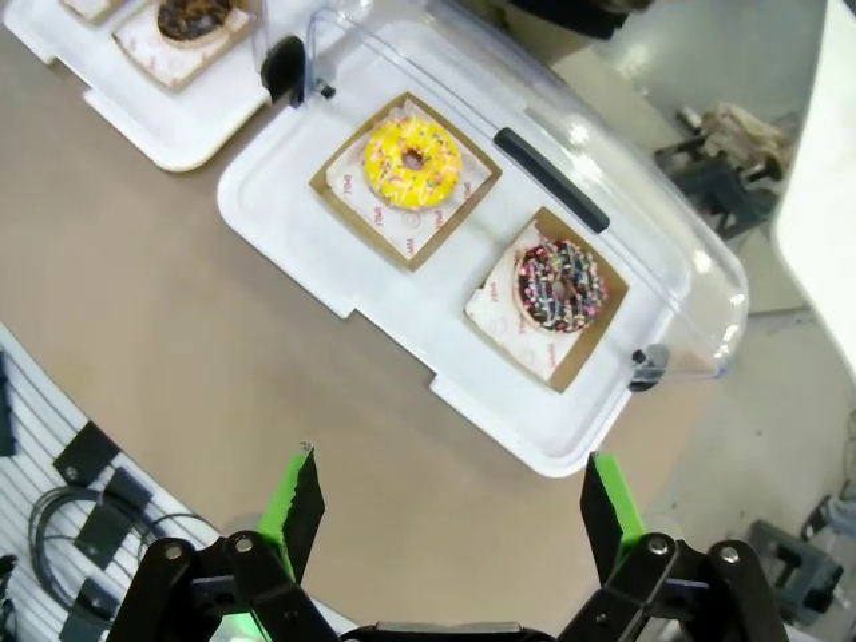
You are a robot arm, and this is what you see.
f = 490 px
**will need to grip the yellow donut at <411, 154>, how wide is it
[1] 0.033 m
[2] 0.055 m
[3] 0.092 m
[4] 0.154 m**
3

**Distance between the yellow donut at <411, 154> and the dark sprinkled donut at <185, 20> please
[1] 0.170 m
[2] 0.303 m
[3] 0.541 m
[4] 0.095 m**
2

**How far back from the lens is the dark sprinkled donut at <185, 20>?
[1] 0.644 m
[2] 0.404 m**
2

